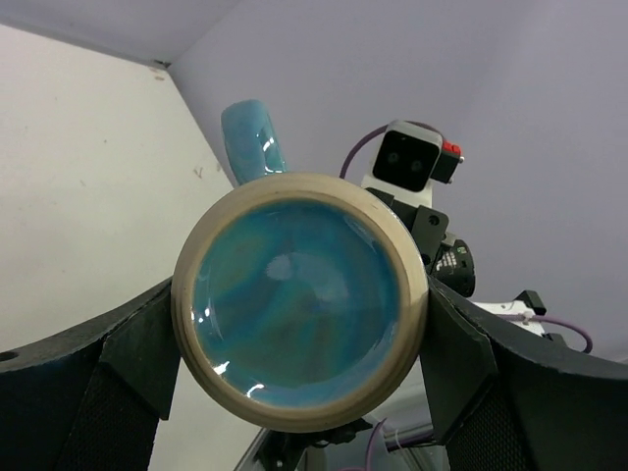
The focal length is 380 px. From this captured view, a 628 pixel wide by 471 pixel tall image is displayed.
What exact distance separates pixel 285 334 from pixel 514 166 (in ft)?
2.443

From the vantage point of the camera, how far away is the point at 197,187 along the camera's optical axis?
2.452ft

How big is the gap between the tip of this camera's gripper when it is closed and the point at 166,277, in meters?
0.479

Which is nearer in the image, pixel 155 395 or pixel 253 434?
pixel 155 395

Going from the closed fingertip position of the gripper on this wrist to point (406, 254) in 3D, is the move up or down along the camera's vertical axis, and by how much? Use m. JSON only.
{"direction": "up", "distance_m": 0.020}

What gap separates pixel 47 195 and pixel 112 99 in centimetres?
26.2

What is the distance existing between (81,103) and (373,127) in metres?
0.527

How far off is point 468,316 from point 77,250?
50.1 centimetres

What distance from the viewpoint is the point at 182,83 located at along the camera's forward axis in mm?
914

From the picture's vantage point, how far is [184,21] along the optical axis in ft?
2.586

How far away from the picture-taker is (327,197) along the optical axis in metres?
0.114

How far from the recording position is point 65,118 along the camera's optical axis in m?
0.547

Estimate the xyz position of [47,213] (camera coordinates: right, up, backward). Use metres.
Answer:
(-0.330, 0.031, -0.457)

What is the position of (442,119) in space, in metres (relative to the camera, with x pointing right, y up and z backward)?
(0.242, 0.237, -0.757)

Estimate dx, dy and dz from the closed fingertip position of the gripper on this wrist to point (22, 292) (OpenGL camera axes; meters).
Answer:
(-0.303, -0.032, -0.246)

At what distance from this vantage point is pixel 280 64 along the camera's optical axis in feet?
2.732

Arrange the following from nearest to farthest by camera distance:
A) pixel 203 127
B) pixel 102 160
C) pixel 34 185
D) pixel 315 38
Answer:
1. pixel 34 185
2. pixel 102 160
3. pixel 315 38
4. pixel 203 127

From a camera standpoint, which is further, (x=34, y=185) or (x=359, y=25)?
(x=359, y=25)

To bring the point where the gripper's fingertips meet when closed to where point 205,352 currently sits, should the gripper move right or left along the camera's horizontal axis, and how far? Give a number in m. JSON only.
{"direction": "left", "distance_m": 0.027}

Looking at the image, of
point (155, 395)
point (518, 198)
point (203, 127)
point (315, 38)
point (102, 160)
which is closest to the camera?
point (155, 395)

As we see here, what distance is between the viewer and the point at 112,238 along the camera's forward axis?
52.1 cm

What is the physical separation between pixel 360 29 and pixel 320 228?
778mm

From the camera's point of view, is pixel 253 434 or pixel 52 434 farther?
pixel 253 434

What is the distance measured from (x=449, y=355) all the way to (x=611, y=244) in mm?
791

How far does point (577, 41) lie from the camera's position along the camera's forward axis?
0.661 meters

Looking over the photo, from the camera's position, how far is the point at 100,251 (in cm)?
49.5

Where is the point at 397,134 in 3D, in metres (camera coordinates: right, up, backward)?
(0.055, 0.073, -0.271)
